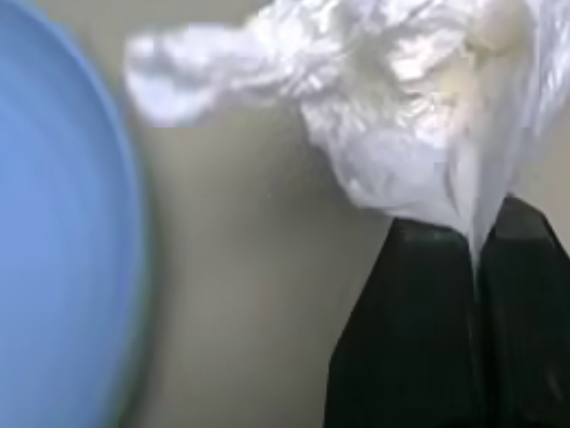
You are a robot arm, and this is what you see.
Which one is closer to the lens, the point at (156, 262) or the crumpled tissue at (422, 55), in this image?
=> The crumpled tissue at (422, 55) is in front.
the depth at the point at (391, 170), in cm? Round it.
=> That's 12 centimetres.
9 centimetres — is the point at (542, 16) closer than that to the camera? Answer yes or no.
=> No.
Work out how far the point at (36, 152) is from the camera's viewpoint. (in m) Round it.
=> Maybe 0.22 metres.
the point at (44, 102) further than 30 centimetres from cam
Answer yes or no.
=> No.
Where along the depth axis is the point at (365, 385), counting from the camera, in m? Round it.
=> 0.09 metres, roughly.
